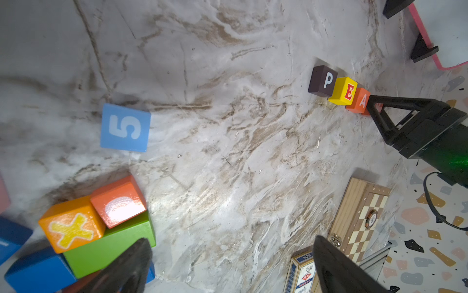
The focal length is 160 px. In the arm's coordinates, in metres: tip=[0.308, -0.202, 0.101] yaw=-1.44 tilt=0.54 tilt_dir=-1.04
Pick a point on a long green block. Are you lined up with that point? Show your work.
Long green block: at (90, 257)
Going straight down, the gripper lands at: (190, 183)
Gap right in the image ≈ -0.085 m
Gap up in the image ≈ -0.035 m
Image right, in the arm's axes = (cos(yaw), sin(yaw)) = (cos(-1.44), sin(-1.44)) = (0.130, -0.991)
Image up, in the arm's axes = (-sin(yaw), cos(yaw)) = (0.991, 0.130)
Move = gap right * image right + gap up * image up = -0.085 * (0.130, -0.991) + (-0.035) * (0.991, 0.130) = (-0.046, 0.080) m
New position = tip + move = (0.308, -0.202) + (-0.046, 0.080) = (0.262, -0.122) m
Length of the move = sqrt((-0.046)^2 + 0.080^2) = 0.092 m
Lined up (within 0.02 m)? 0.092 >= 0.02, so no
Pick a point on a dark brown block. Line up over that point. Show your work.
Dark brown block: at (320, 87)
Going straight down, the gripper lands at: (190, 183)
Gap right in the image ≈ 0.163 m
Gap up in the image ≈ 0.092 m
Image right, in the arm's axes = (cos(yaw), sin(yaw)) = (cos(-1.44), sin(-1.44)) = (0.130, -0.991)
Image up, in the arm's axes = (-sin(yaw), cos(yaw)) = (0.991, 0.130)
Move = gap right * image right + gap up * image up = 0.163 * (0.130, -0.991) + 0.092 * (0.991, 0.130) = (0.112, -0.150) m
New position = tip + move = (0.308, -0.202) + (0.112, -0.150) = (0.420, -0.352) m
Length of the move = sqrt(0.112^2 + (-0.150)^2) = 0.187 m
Already lined up (within 0.02 m)? 0.187 >= 0.02, so no
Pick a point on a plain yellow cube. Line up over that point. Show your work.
Plain yellow cube: at (342, 97)
Going straight down, the gripper lands at: (190, 183)
Gap right in the image ≈ 0.203 m
Gap up in the image ≈ 0.082 m
Image right, in the arm's axes = (cos(yaw), sin(yaw)) = (cos(-1.44), sin(-1.44)) = (0.130, -0.991)
Image up, in the arm's axes = (-sin(yaw), cos(yaw)) = (0.991, 0.130)
Move = gap right * image right + gap up * image up = 0.203 * (0.130, -0.991) + 0.082 * (0.991, 0.130) = (0.108, -0.191) m
New position = tip + move = (0.308, -0.202) + (0.108, -0.191) = (0.416, -0.393) m
Length of the move = sqrt(0.108^2 + (-0.191)^2) = 0.219 m
Already lined up (within 0.02 m)? 0.219 >= 0.02, so no
